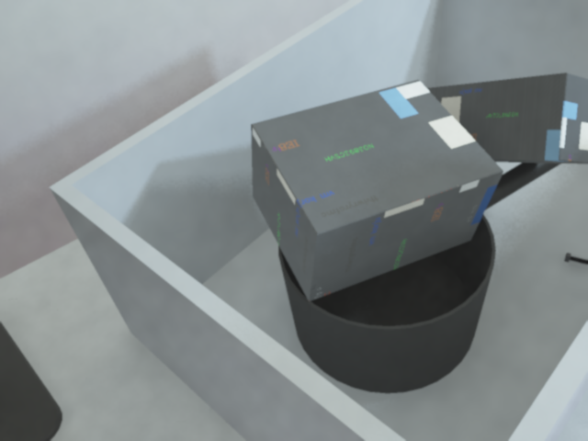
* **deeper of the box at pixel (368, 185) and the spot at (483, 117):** The spot at (483, 117)
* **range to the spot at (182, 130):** 531 millimetres
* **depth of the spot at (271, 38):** 1144 millimetres
